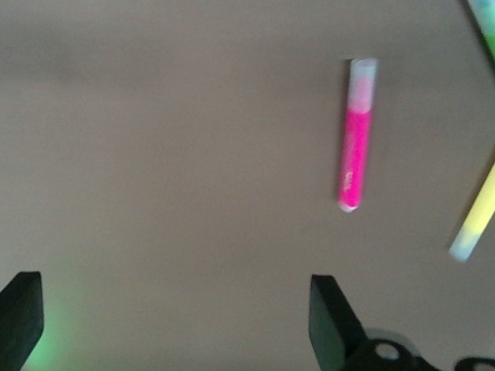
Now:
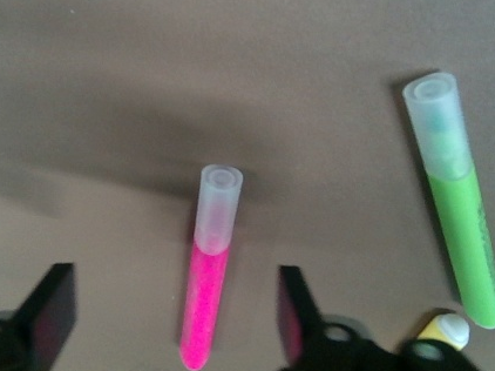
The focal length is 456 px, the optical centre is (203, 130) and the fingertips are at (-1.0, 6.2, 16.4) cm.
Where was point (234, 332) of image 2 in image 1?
[375, 173]
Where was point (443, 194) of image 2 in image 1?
out of view
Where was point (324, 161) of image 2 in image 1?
[419, 42]
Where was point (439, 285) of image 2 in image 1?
out of view
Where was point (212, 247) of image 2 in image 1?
[361, 107]
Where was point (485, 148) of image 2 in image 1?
out of view
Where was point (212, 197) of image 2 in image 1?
[360, 74]
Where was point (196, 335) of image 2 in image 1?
[352, 179]
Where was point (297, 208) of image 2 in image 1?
[407, 74]
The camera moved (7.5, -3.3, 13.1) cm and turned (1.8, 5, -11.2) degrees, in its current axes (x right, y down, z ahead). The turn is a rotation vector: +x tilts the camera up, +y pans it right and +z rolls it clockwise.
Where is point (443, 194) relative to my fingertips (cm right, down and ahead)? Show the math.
Same point in image 1: out of view, so can't triangulate
Depth by eye ≈ 15.8 cm
Right of the camera = (x - centre x) · depth / focal length = (443 - 203) · 15.8 / 456 = 8.3 cm
Down from the camera = (y - centre y) · depth / focal length = (194 - 130) · 15.8 / 456 = 2.2 cm
Offset = (right, down, depth) - fingertips = (8.3, 2.2, 15.8) - (-1.0, 6.2, 16.4) = (9.3, -4.0, -0.6) cm
Between the fingers? no
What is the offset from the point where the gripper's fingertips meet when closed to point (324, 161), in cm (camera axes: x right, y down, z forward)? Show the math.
Same point in image 1: (419, 42)
Lens distortion: small
Without the rotation = (419, 42) rotated by (-1.8, -5, 11.2) degrees = (382, 98)
Shift in y = 98 - 161 = -63 px
Pixels from centre = 98 - 130 = -32 px
Depth = (focal length · move down - pixels from centre · move ahead) / shift = (456 · (-3.3) - (-32) · 13.1) / (-63) = (-1504.8 - (-419.2)) / (-63) = -1085.6 / (-63) = 17.2 cm
Right of the camera = (x - centre x) · depth / focal length = (324 - 203) · 17.2 / 456 = 4.6 cm
Down from the camera = (y - centre y) · depth / focal length = (161 - 130) · 17.2 / 456 = 1.2 cm
Offset = (right, down, depth) - fingertips = (4.6, 1.2, 17.2) - (-1.0, 6.2, 16.4) = (5.6, -5.0, 0.8) cm
Between the fingers? no
